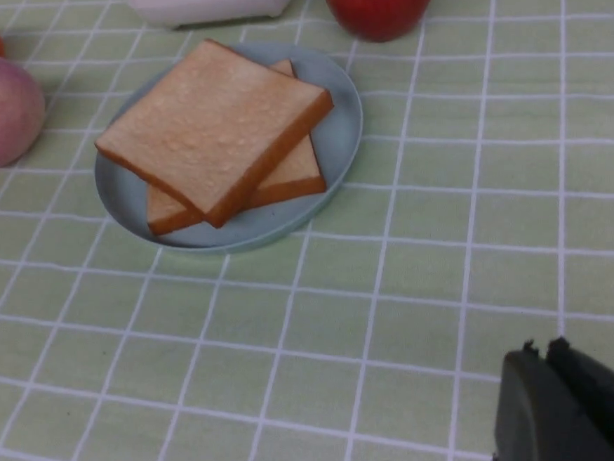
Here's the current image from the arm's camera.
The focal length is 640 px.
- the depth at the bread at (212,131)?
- approximately 410 mm
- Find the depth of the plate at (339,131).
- approximately 427 mm
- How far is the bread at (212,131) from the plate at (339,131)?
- approximately 84 mm
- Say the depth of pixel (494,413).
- approximately 311 mm
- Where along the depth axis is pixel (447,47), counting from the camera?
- approximately 461 mm
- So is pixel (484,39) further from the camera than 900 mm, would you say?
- no
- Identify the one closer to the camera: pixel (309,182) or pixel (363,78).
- pixel (309,182)
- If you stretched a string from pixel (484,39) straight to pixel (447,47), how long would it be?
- approximately 26 mm
